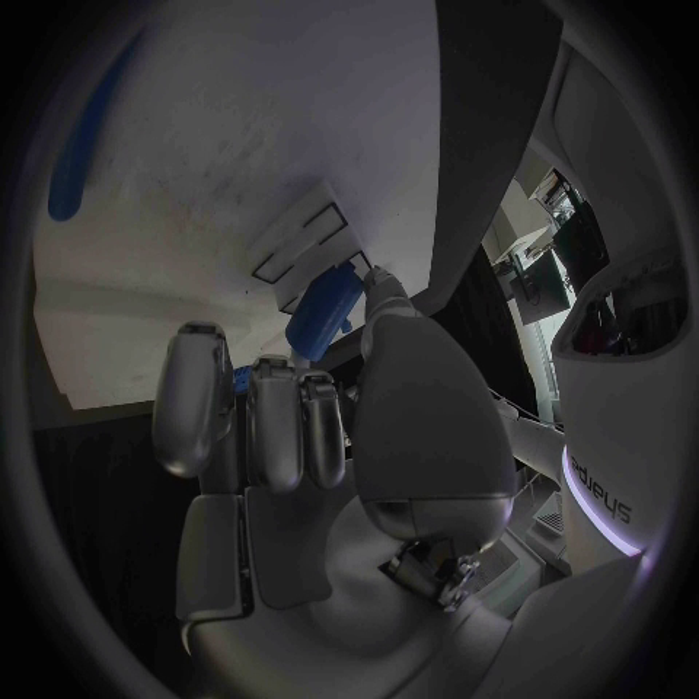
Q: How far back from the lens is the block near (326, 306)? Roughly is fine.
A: 12 cm
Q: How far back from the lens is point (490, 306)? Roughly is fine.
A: 113 cm
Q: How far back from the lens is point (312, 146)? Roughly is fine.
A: 6 cm
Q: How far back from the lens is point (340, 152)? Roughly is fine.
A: 7 cm
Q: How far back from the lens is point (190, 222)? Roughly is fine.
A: 6 cm
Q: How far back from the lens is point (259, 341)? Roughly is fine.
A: 21 cm
